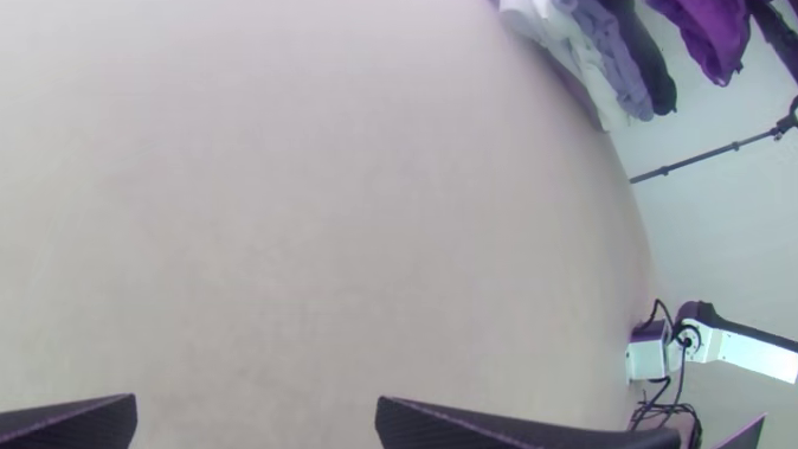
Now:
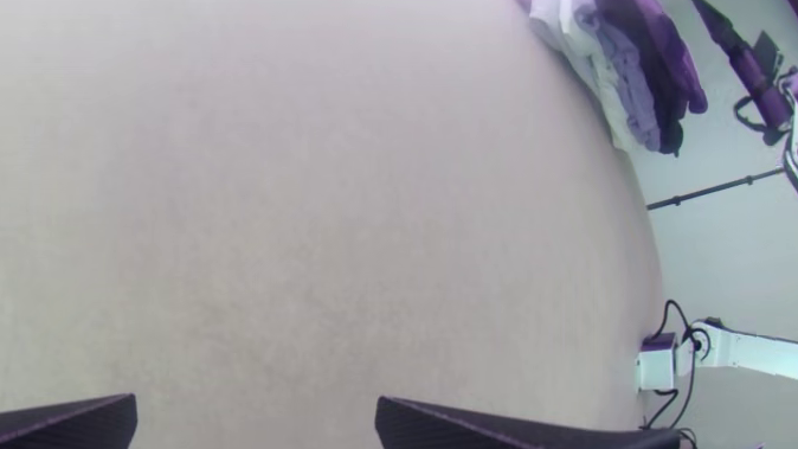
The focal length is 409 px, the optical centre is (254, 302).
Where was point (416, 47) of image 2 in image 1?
[369, 76]
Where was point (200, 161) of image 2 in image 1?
[145, 257]
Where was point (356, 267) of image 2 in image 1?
[309, 336]
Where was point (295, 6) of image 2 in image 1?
[234, 55]
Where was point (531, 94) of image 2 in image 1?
[499, 99]
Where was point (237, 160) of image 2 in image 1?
[181, 250]
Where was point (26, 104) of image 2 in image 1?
out of view
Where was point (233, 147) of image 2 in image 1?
[176, 236]
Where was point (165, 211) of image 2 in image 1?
[116, 314]
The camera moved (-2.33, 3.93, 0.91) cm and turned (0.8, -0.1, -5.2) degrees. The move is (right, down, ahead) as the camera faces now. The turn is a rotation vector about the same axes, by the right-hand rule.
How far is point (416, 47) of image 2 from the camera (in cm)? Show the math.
In image 1: (369, 76)
Lens distortion: too large to triangulate
Depth ~ 23.9 cm
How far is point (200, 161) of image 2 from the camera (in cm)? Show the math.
In image 1: (145, 257)
Lens distortion: small
Without the rotation = (145, 257) rotated by (-0.8, 0.1, 5.2) degrees = (150, 253)
Parallax in y = 253 - 161 = 92 px
Pixels from centre = 253 - 302 = -49 px
Depth = (focal length * move down - pixels from centre * move ahead) / parallax = (409 * 3.93 - (-49) * 0.91) / 92 = (1607.37 - (-44.59)) / 92 = 1651.96 / 92 = 18.0 cm
